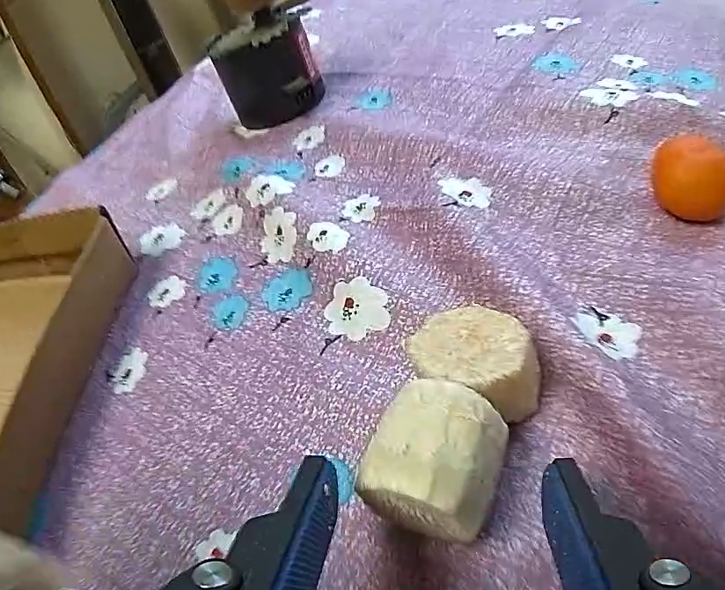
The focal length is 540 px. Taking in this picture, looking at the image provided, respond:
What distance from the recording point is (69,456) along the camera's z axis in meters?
0.19

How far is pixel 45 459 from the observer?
182 mm

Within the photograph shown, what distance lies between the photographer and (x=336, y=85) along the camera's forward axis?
31.9 centimetres

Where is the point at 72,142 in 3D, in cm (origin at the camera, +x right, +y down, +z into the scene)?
(-111.3, -58.4, 179.1)

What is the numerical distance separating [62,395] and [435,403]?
6.30 inches

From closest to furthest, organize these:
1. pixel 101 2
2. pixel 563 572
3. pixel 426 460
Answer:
pixel 563 572, pixel 426 460, pixel 101 2

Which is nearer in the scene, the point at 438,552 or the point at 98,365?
the point at 438,552

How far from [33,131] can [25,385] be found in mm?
2044

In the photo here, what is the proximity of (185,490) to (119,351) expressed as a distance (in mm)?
83

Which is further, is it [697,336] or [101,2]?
[101,2]

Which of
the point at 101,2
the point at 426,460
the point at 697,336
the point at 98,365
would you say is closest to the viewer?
the point at 426,460

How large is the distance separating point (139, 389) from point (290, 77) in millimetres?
188

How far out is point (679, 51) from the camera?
25.5 cm

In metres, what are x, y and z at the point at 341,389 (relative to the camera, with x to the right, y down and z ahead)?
(-0.007, 0.030, 0.169)

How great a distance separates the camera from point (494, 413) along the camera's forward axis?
0.400 feet

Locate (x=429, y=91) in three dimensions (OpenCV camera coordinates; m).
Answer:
(0.034, -0.112, 0.282)

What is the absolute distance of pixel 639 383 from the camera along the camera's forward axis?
13.5 centimetres

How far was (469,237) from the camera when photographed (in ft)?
0.62

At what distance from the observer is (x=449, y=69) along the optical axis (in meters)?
0.29

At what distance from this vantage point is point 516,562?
4.68 inches

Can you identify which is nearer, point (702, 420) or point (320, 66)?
point (702, 420)

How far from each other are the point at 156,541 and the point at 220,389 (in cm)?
5.8

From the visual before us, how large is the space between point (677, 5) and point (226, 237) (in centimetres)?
33.8
